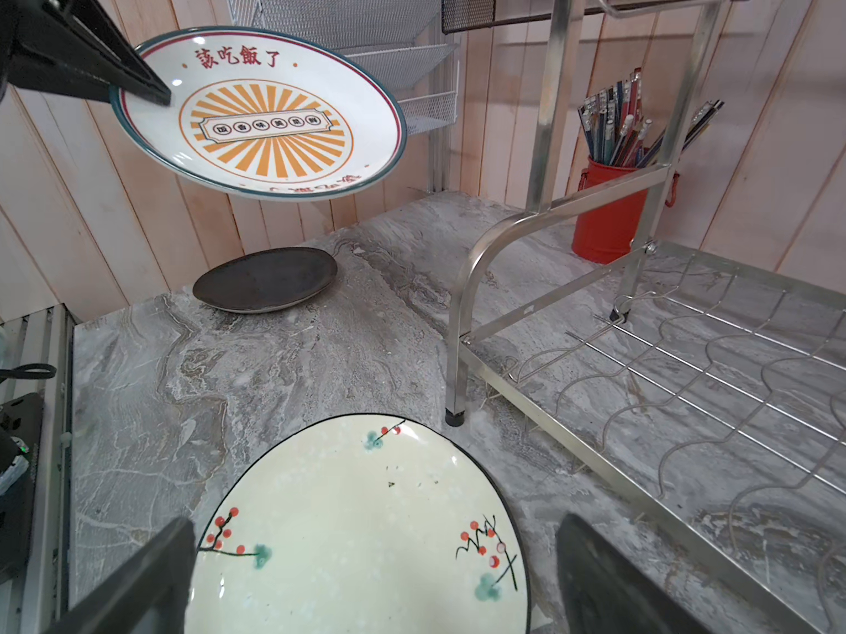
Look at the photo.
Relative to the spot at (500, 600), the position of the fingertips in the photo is higher.
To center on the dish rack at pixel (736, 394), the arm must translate right.
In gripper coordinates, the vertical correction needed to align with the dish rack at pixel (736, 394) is 101 mm down.
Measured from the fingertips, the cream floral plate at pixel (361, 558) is 162 mm away.
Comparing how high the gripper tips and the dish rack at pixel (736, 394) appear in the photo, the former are lower.
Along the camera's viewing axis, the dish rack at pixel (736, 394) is 311 mm out.
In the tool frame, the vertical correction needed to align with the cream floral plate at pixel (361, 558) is 139 mm down.
